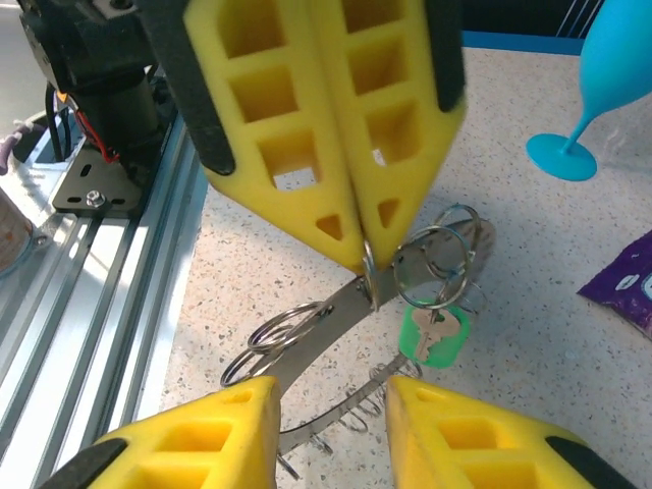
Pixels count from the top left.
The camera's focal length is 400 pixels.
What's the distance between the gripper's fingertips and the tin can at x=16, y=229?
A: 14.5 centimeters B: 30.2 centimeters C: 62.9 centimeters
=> B
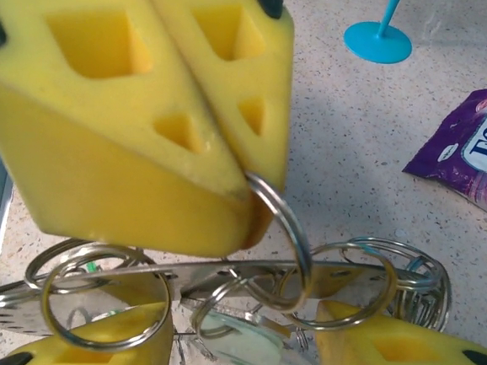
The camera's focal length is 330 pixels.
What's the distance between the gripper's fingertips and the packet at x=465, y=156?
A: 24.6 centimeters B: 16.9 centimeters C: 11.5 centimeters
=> A
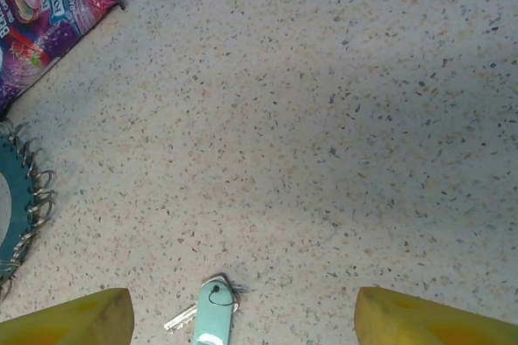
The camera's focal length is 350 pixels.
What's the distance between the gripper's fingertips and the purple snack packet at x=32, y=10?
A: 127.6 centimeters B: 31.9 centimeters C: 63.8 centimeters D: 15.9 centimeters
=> B
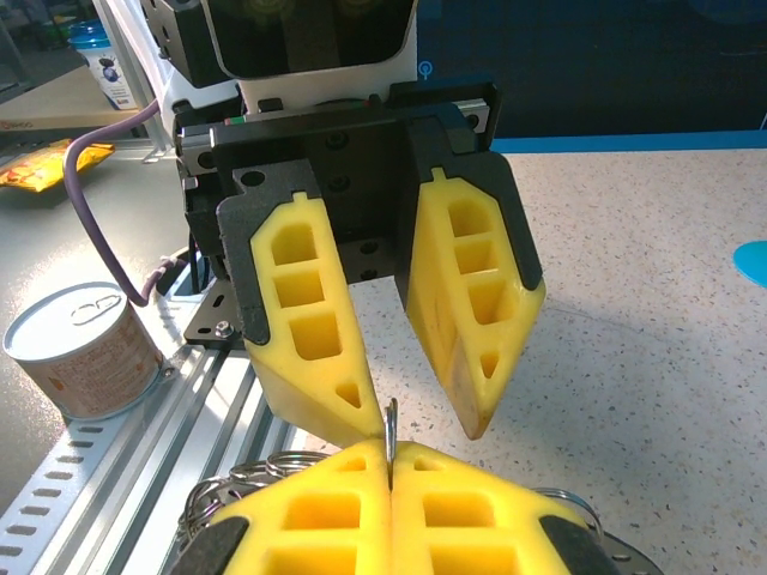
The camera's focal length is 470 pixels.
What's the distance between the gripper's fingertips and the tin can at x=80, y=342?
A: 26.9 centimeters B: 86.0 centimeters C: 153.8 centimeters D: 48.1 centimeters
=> A
